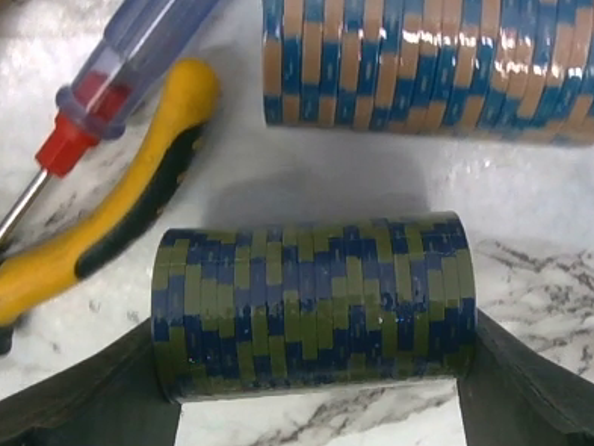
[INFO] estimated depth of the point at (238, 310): 121 millimetres
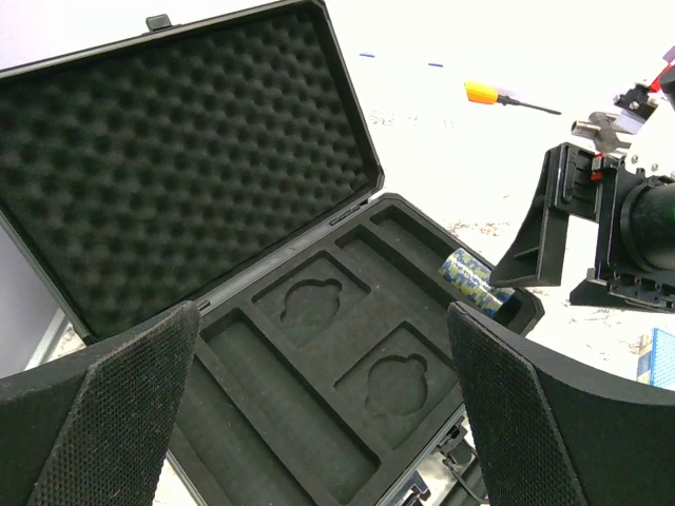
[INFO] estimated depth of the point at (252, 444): 308 millimetres
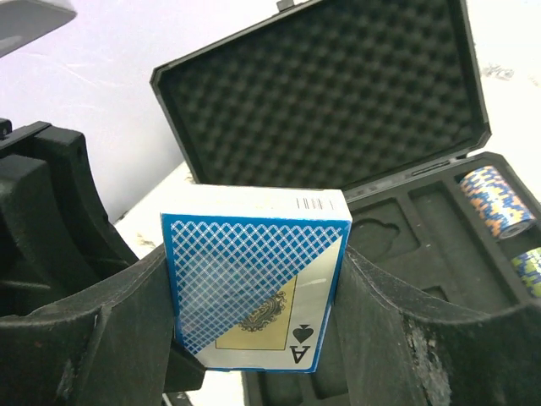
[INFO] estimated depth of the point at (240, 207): 111 millimetres
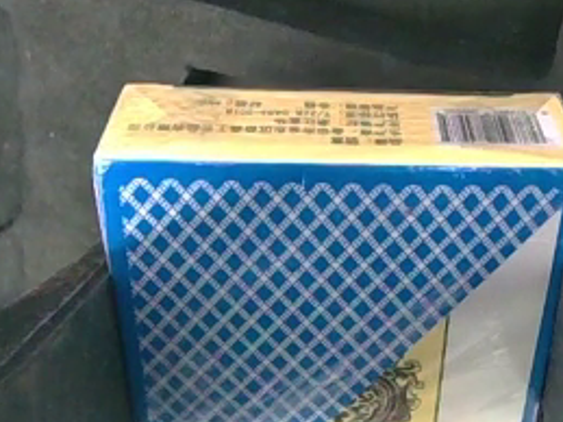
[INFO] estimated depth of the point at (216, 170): 110 millimetres
